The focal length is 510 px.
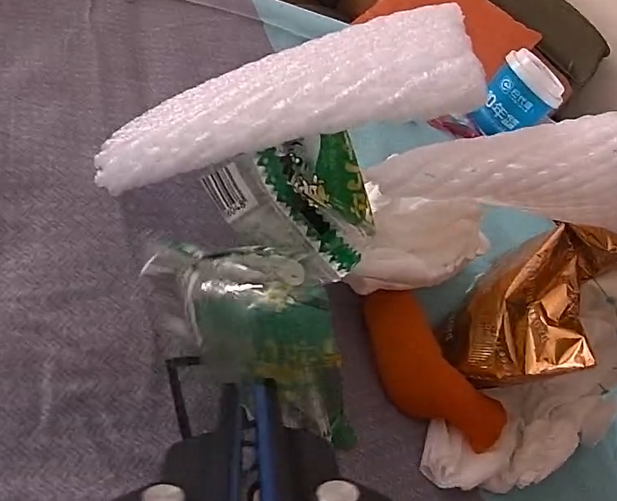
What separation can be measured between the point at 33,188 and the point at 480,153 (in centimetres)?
13.1

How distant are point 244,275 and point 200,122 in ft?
0.138

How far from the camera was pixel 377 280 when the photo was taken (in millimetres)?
156

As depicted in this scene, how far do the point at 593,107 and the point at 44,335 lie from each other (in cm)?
163.4

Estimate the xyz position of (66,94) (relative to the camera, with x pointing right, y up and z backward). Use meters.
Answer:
(-0.083, 0.056, -0.156)

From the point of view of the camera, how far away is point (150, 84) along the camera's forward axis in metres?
0.184

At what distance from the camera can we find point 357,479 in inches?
5.04

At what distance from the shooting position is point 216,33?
0.234m

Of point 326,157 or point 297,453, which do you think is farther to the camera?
point 326,157

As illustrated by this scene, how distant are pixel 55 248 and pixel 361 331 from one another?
0.323ft

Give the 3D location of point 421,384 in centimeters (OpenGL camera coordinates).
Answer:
(3.6, -4.1, -15.0)

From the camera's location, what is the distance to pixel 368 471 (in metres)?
0.132

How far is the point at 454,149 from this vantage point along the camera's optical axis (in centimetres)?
15.0

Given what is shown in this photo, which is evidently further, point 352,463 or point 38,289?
point 352,463

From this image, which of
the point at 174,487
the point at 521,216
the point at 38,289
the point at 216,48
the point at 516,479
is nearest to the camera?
the point at 174,487

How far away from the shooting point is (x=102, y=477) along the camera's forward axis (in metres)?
0.092

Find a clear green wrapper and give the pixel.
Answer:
(264,330)

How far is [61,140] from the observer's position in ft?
0.469
